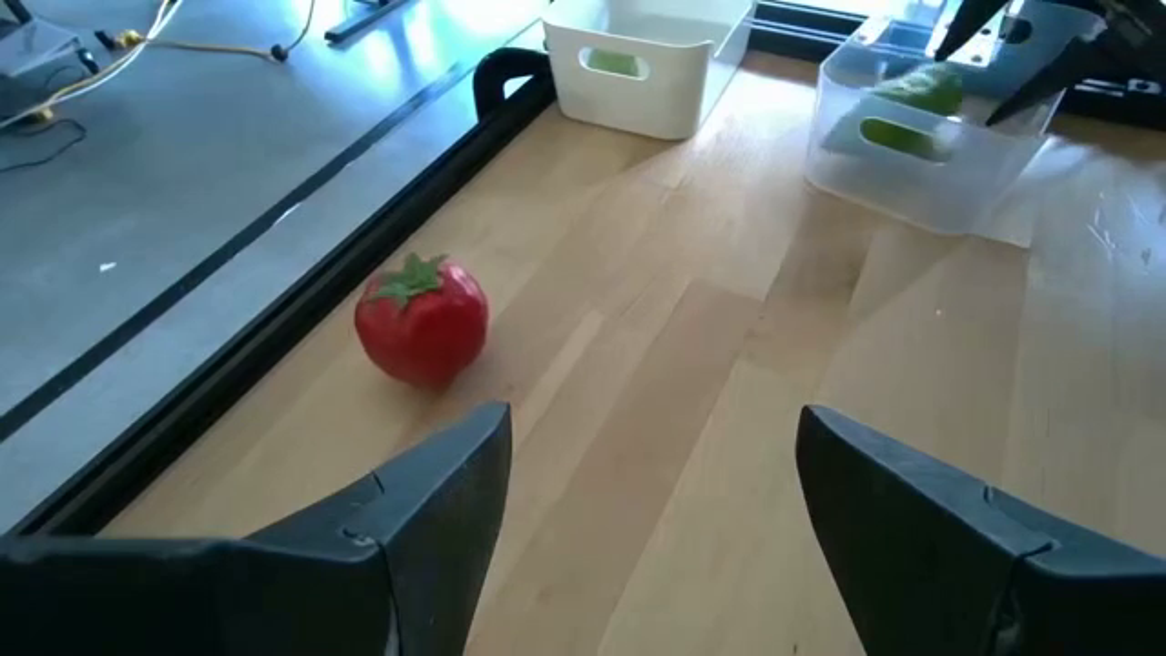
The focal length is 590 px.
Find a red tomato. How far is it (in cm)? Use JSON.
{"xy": [423, 316], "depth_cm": 29.2}
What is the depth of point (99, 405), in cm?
134.8
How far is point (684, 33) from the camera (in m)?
0.565
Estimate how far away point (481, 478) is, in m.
0.093
